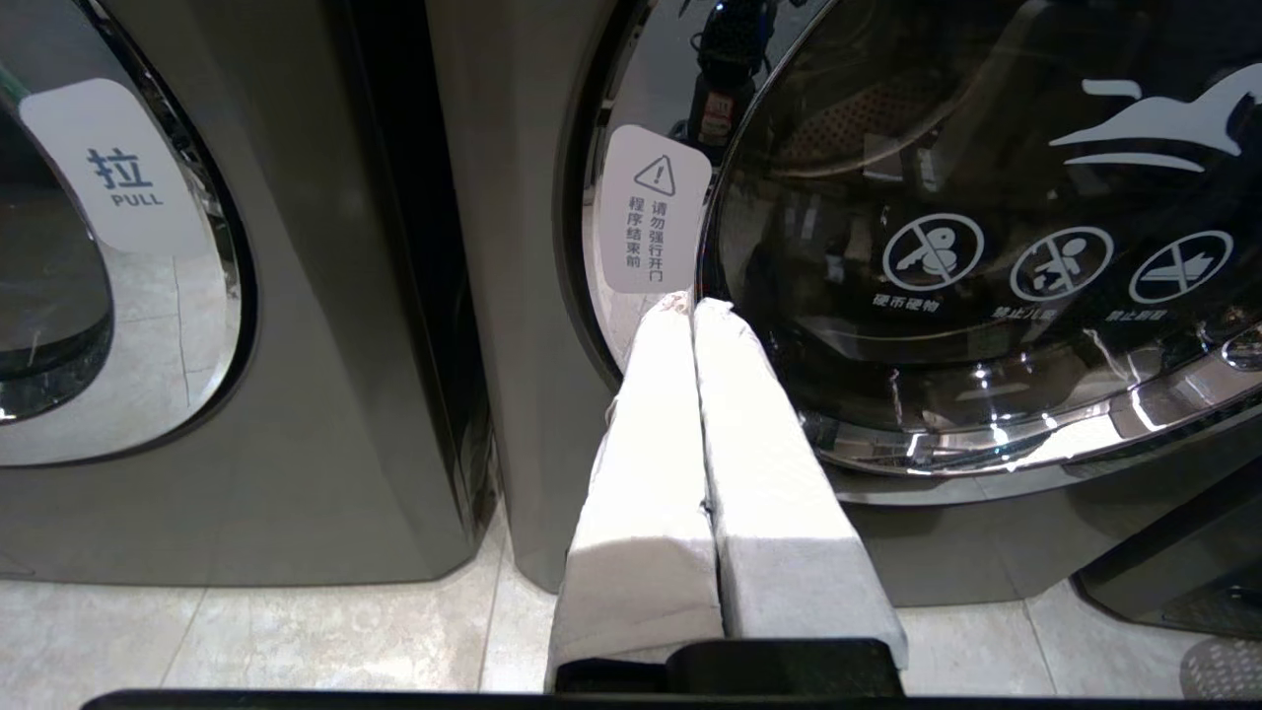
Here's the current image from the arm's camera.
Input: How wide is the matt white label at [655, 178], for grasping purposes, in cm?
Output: Best guess: 5.2 cm.
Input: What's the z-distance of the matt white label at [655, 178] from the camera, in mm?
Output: I'd estimate 315 mm.
